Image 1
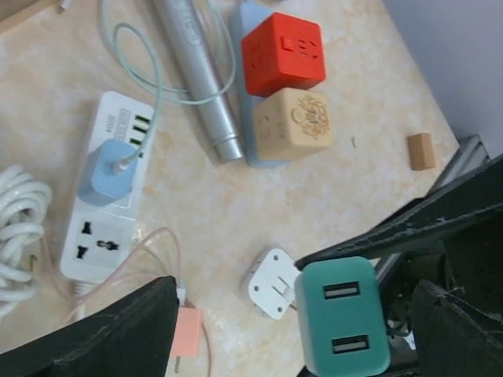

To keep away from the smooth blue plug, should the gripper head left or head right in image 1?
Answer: right
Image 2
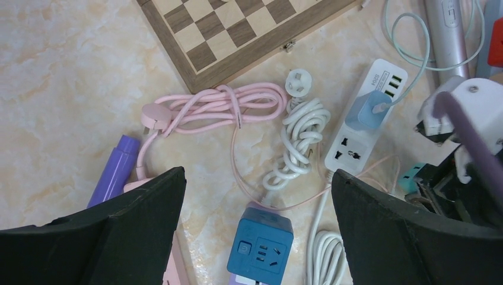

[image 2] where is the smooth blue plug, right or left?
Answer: right
